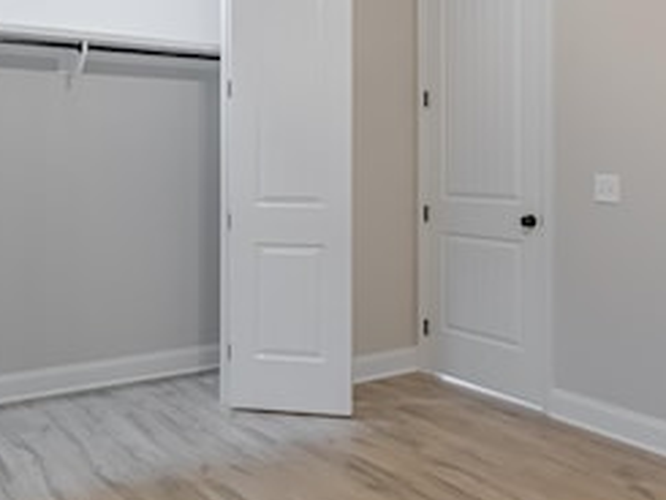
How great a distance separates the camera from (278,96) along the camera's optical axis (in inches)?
141

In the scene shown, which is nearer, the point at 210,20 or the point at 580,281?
the point at 580,281

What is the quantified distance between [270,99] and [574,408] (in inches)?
79.3

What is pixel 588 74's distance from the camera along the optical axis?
3.42 m

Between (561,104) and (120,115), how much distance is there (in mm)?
2290

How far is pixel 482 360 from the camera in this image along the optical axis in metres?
4.07

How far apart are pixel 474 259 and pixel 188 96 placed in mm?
1837

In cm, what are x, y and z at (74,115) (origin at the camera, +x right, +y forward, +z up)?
(-137, 390, 72)

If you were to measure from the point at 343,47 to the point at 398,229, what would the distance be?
1.20 m

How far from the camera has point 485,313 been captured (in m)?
4.03

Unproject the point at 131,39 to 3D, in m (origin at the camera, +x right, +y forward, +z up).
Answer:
(-1.09, 3.93, 1.14)

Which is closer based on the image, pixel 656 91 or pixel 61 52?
pixel 656 91

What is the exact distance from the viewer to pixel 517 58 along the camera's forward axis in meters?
3.72

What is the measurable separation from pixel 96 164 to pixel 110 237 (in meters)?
0.40

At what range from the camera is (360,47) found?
161 inches

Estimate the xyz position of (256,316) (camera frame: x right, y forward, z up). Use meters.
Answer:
(-0.37, 3.70, -0.30)

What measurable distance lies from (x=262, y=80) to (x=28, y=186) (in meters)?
1.34

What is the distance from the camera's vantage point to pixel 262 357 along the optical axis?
372cm

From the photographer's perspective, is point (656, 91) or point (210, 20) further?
point (210, 20)

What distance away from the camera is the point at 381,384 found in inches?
166

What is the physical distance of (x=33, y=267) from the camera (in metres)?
3.85
